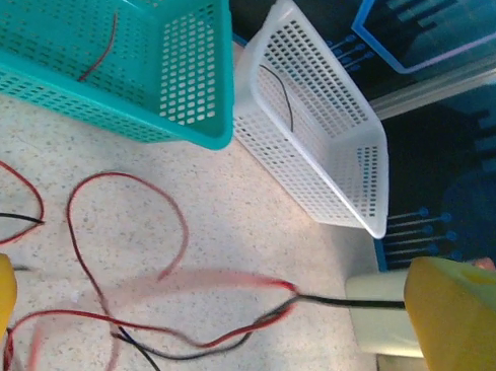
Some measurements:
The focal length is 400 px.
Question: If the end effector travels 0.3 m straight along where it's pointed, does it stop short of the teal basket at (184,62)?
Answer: Yes

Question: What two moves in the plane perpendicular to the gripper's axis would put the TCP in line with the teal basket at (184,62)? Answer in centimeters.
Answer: 3.2 cm left, 7.4 cm down

